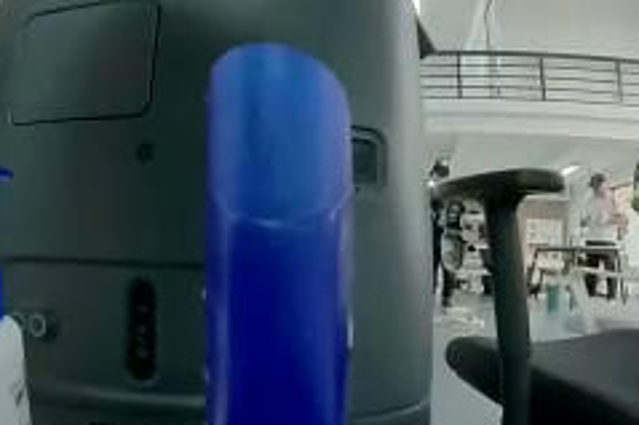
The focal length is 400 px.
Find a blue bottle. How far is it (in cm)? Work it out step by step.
Pixel: (279, 367)
Opposite edges: (207, 391), (346, 391)
Span in pixels = 346 - 207 = 139 px
Actual span ~ 2.7 cm
Distance = focal length * actual span / span in pixels = 400 * 2.7 / 139 = 7.8 cm
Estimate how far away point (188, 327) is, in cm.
34.3
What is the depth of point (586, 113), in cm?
460.5
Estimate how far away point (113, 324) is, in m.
0.35
